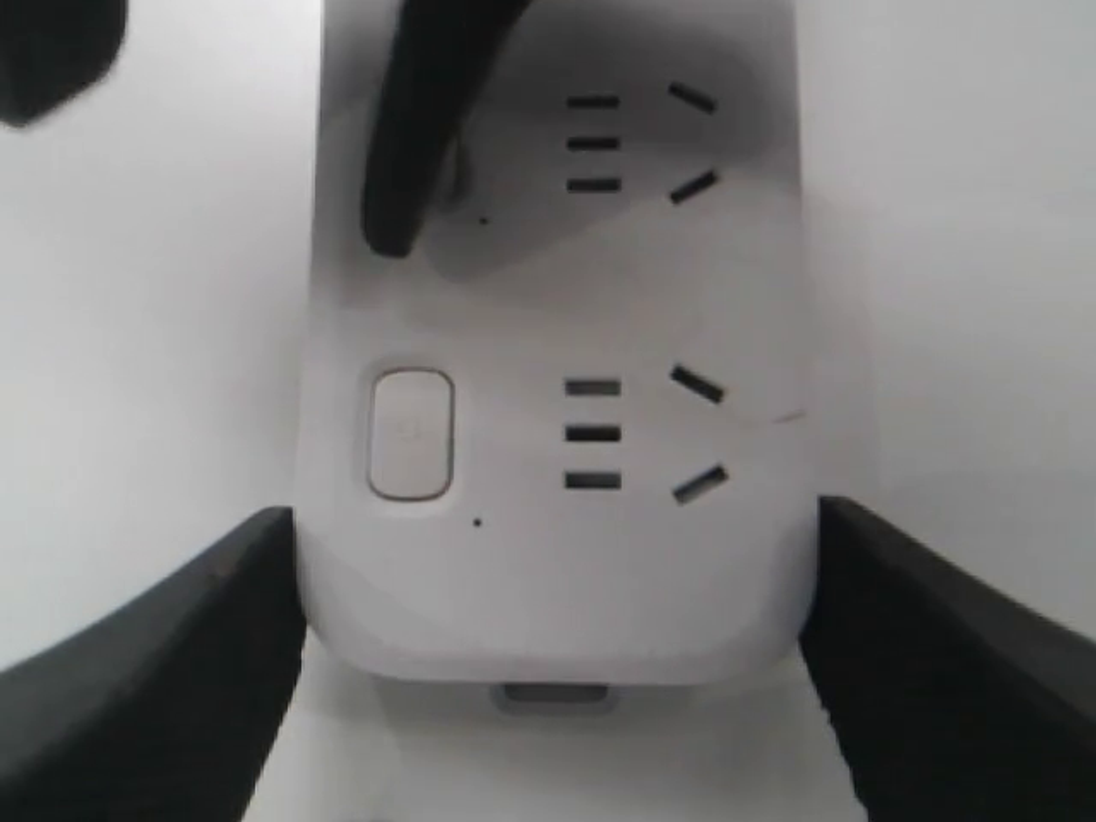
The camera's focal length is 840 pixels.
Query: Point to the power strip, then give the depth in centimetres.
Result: (548, 593), 10.7 centimetres
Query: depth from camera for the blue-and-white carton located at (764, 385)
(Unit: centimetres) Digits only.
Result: No blue-and-white carton in view
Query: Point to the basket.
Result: No basket in view
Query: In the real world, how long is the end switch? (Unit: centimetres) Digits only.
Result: 1.8
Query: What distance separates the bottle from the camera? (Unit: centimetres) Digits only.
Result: Can't see any bottle
